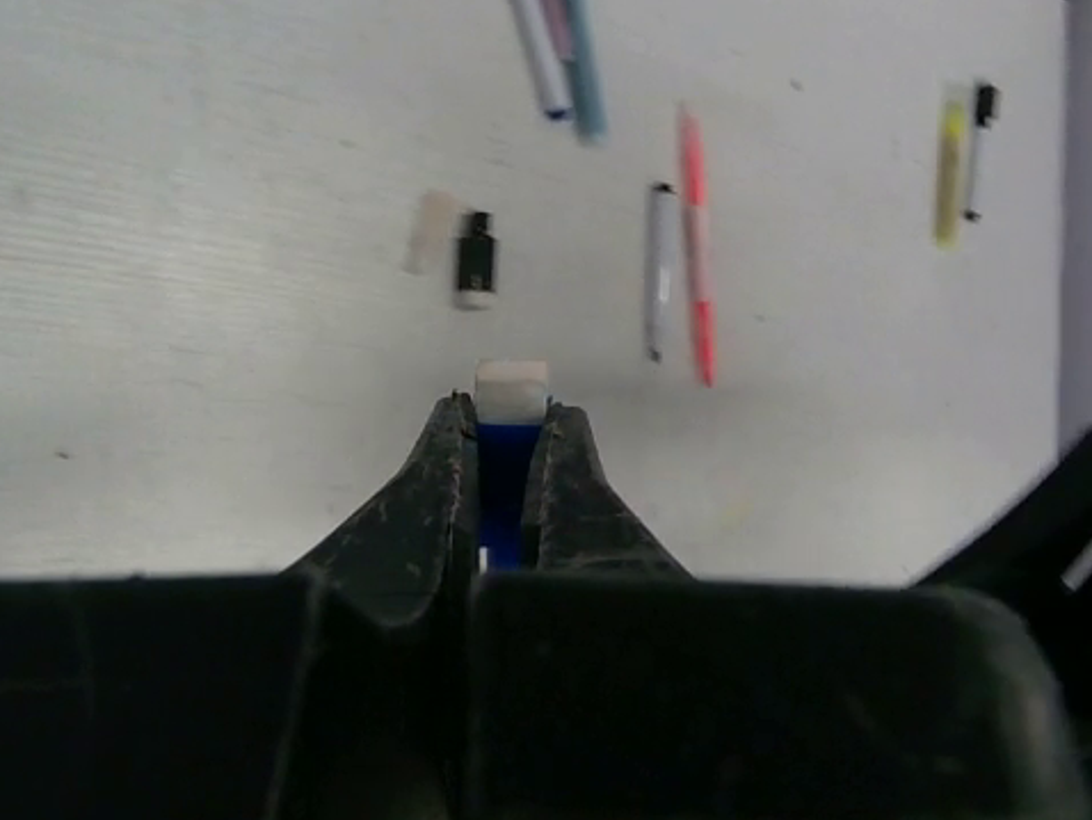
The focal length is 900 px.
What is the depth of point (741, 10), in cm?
49.3
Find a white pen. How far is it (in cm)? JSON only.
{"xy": [659, 195], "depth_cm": 44.3}
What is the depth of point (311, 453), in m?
0.33
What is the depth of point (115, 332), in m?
0.29
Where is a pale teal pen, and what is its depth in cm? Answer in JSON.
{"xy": [583, 81], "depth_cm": 40.8}
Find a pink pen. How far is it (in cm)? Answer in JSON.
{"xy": [691, 138], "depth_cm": 46.4}
